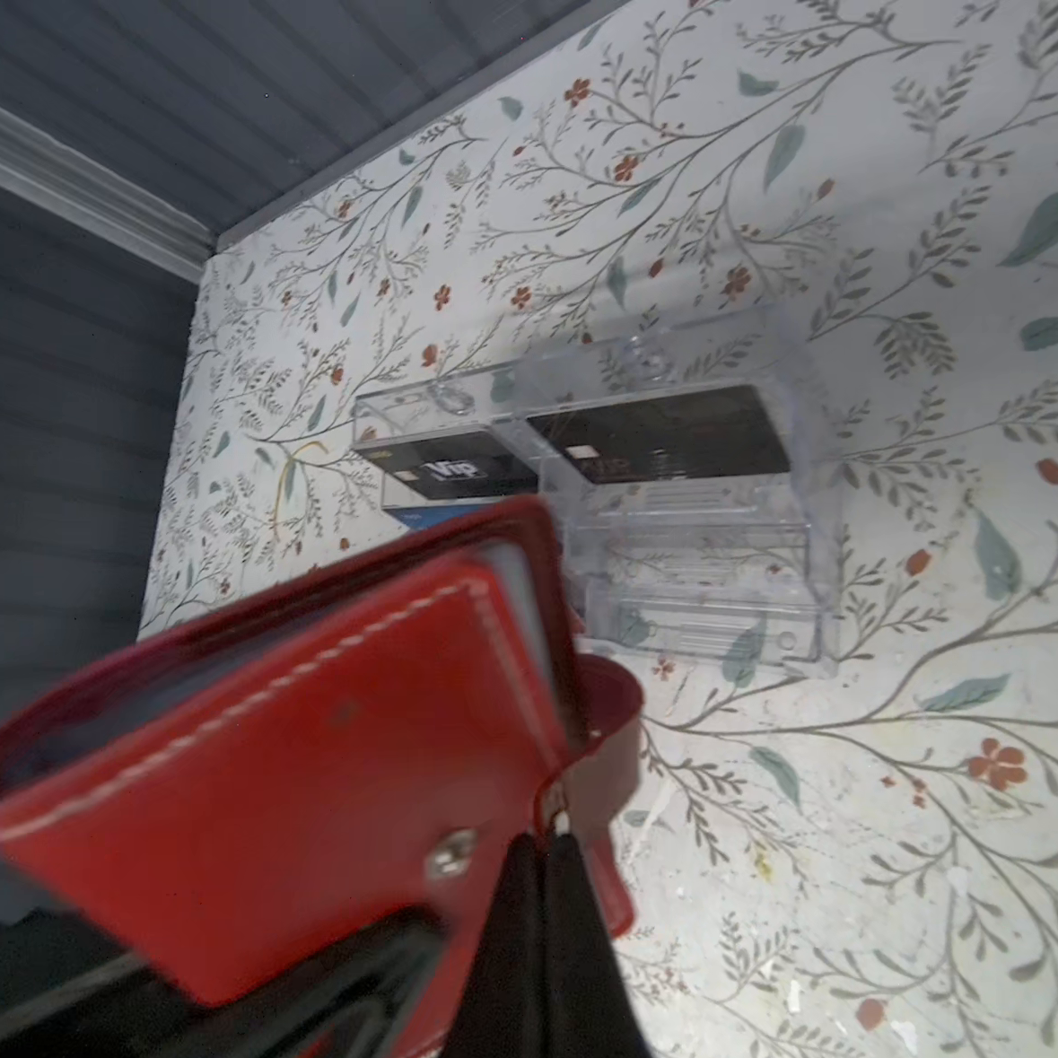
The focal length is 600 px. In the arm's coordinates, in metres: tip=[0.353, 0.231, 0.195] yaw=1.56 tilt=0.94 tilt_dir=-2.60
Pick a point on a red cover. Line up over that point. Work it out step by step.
Red cover: pixel (240, 832)
Where the gripper would land: (808, 776)
Offset right in the image: about -0.020 m
Offset up in the image: about 0.008 m (measured parallel to the ground, though from here the point appears below the landing spot)
Image right, in the arm's axes = (cos(yaw), sin(yaw)) = (cos(1.56), sin(1.56)) = (0.011, 1.000)
Image up, in the arm's axes = (-sin(yaw), cos(yaw)) = (-1.000, 0.011)
Move = offset right * image right + offset up * image up = -0.020 * (0.011, 1.000) + 0.008 * (-1.000, 0.011) = (-0.008, -0.020) m
Target = tip + move = (0.353, 0.231) + (-0.008, -0.020) = (0.345, 0.211) m
Distance to move = sqrt((-0.008)^2 + (-0.020)^2) = 0.022 m
Lined up already (within 0.02 m)? 0.022 >= 0.02, so no
